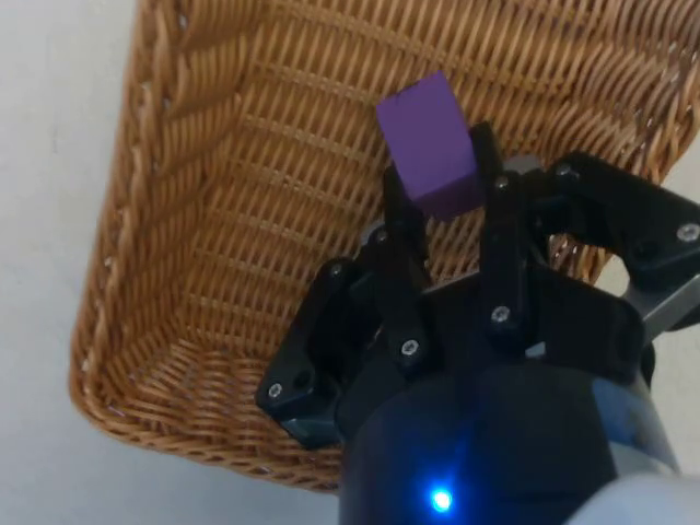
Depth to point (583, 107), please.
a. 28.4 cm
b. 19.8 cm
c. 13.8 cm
a
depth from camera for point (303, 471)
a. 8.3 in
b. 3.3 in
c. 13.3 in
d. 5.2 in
c
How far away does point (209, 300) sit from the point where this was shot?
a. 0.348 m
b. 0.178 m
a
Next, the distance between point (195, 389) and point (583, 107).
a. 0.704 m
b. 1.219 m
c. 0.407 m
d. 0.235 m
d
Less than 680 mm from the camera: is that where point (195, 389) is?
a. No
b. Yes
b
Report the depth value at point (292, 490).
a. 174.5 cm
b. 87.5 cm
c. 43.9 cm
c
